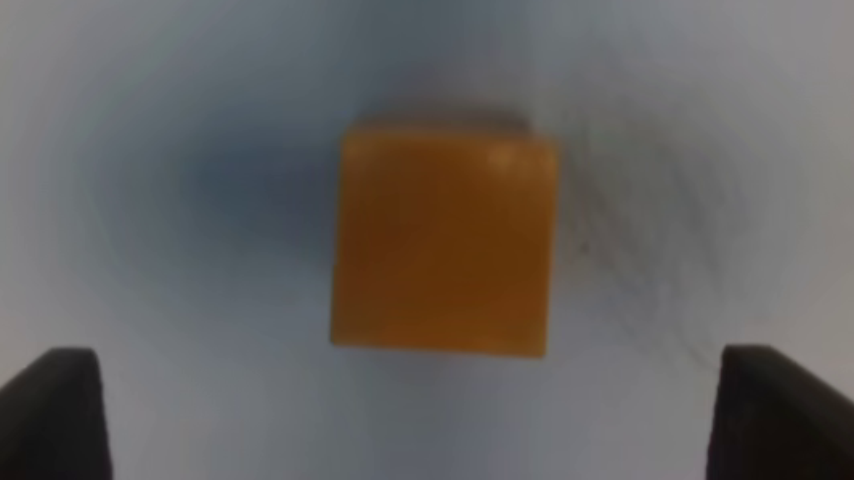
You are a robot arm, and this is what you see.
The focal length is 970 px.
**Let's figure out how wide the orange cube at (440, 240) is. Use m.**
0.043 m

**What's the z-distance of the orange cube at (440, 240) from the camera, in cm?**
19.3 cm

